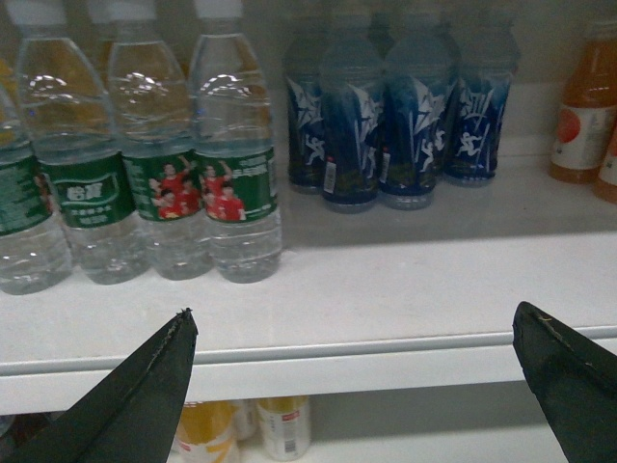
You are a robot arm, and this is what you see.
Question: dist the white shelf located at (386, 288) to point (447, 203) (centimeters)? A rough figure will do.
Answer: 20 cm

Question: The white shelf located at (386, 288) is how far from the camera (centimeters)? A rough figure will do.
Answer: 34 cm

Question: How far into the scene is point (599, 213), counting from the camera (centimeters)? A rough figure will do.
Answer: 45 cm

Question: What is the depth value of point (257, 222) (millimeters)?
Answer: 318 mm

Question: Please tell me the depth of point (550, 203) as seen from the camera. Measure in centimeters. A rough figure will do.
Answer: 48 cm

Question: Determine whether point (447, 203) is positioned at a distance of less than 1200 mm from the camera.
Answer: yes

